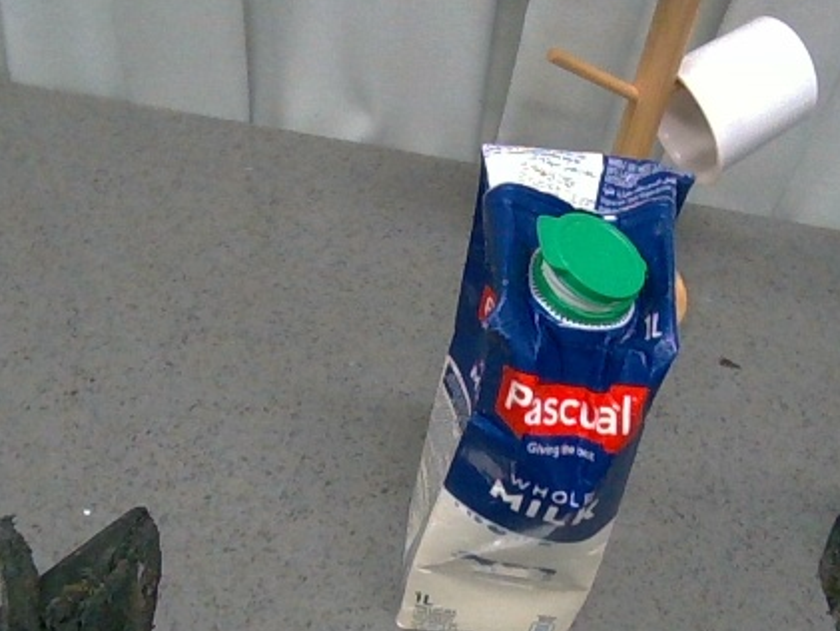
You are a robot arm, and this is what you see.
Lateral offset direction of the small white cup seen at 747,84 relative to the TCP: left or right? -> Right.
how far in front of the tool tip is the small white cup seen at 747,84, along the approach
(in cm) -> About 37.0 cm.
